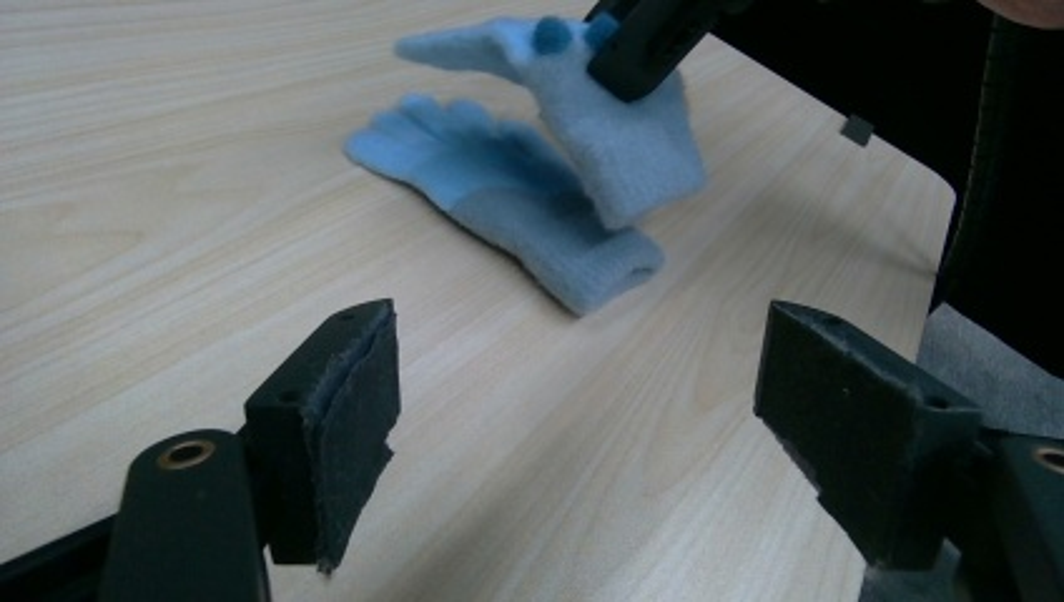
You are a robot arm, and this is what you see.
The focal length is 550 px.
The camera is 146 mm above the work surface.
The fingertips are 62 mm off the work surface.
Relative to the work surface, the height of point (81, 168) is 0 mm.
